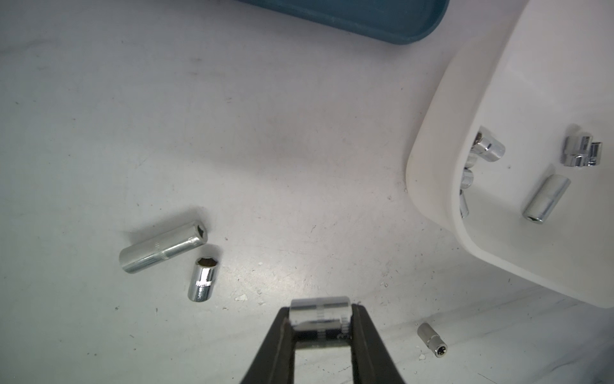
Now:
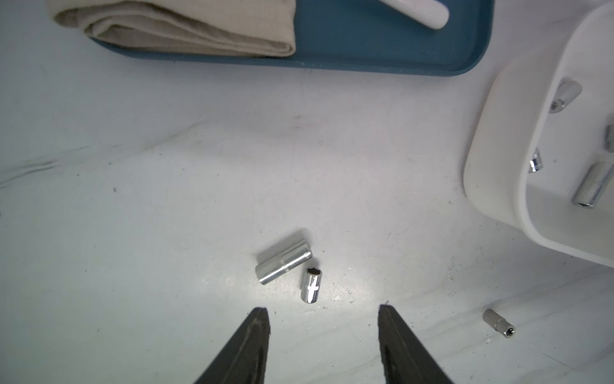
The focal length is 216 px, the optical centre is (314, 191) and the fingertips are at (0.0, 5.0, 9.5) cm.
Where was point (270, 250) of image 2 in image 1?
[150, 230]
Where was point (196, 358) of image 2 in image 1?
[37, 361]
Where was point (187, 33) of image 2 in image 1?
out of view
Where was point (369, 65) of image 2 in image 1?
[295, 4]
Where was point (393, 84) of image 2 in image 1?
[330, 41]
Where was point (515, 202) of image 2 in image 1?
[449, 207]
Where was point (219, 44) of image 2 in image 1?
out of view
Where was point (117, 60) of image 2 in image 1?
out of view
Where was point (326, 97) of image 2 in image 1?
[239, 41]
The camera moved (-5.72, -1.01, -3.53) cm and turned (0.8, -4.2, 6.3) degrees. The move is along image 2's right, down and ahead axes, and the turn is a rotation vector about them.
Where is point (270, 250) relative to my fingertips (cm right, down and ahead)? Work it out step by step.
In image 1: (150, 230)
Lens distortion: small
With the camera's turn undone = (150, 230) rotated by (-0.8, 4.2, -6.3) degrees = (178, 247)
Shift in x = 178 - 270 = -92 px
Pixels from centre = 178 - 314 = -136 px
Depth = (focal length * move right - pixels from centre * move ahead) / shift = (216 * (-5.72) - (-136) * (-3.53)) / (-92) = (-1235.52 - 480.08) / (-92) = -1715.6 / (-92) = 18.6 cm
Right of the camera ~ -3.8 cm
Down from the camera ~ 4.8 cm
Offset = (right, down, depth) - fingertips = (-3.8, 4.8, 18.6) - (0.0, 5.0, 9.5) = (-3.8, -0.2, 9.1) cm
Would the fingertips close on that exact spot? no
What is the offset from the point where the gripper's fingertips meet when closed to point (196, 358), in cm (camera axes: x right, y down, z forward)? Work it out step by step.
In image 1: (37, 361)
Lens distortion: small
With the camera's turn undone = (37, 361) rotated by (-0.8, 4.2, -6.3) degrees = (91, 378)
Shift in x = 91 - 196 = -105 px
Pixels from centre = 91 - 314 = -223 px
Depth = (focal length * move right - pixels from centre * move ahead) / shift = (216 * (-5.72) - (-223) * (-3.53)) / (-105) = (-1235.52 - 787.19) / (-105) = -2022.71 / (-105) = 19.3 cm
Right of the camera ~ -10.6 cm
Down from the camera ~ 14.0 cm
Offset = (right, down, depth) - fingertips = (-10.6, 14.0, 19.3) - (0.0, 5.0, 9.5) = (-10.6, 9.0, 9.8) cm
Would the fingertips close on that exact spot? no
